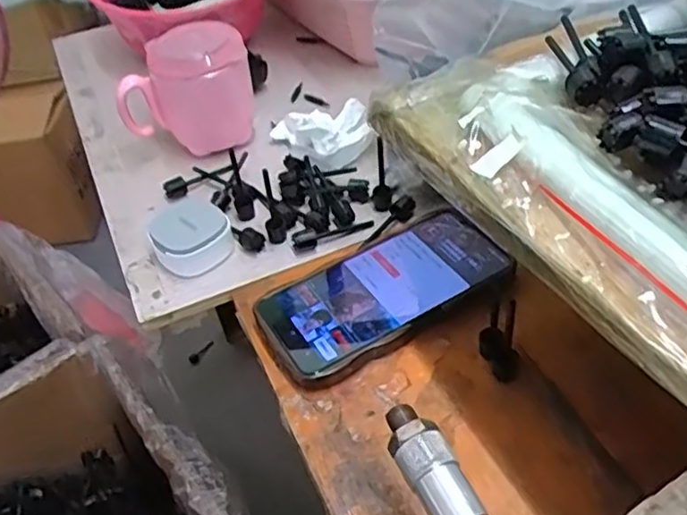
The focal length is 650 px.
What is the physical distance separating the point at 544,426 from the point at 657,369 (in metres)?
0.14

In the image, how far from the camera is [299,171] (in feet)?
1.72

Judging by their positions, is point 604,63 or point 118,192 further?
point 118,192

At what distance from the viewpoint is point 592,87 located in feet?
1.02

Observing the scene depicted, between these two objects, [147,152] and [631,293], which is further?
[147,152]

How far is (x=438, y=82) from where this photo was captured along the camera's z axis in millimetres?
367

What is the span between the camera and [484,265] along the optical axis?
440mm

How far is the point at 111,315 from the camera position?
3.412ft

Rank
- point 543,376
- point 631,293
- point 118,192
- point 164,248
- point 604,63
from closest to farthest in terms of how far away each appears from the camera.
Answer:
point 631,293 → point 604,63 → point 543,376 → point 164,248 → point 118,192

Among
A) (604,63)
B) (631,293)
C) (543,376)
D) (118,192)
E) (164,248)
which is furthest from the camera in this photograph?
(118,192)

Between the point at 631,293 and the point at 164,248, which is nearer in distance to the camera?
the point at 631,293

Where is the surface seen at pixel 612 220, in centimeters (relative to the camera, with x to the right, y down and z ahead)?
(10.8, -1.5, 26.2)

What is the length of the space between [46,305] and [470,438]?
642 millimetres

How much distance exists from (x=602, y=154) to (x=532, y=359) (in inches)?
5.68

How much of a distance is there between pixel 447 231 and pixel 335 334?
0.381 ft

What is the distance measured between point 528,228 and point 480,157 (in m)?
0.05

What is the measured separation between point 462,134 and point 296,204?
20.7 cm

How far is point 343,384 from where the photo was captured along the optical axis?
390mm

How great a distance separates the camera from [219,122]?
58.4 cm

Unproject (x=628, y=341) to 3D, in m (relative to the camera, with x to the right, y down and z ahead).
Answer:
(0.105, 0.031, 0.241)

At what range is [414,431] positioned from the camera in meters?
0.28

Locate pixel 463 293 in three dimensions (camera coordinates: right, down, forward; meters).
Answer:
(0.077, 0.023, 0.420)

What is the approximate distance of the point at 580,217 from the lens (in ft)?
0.89
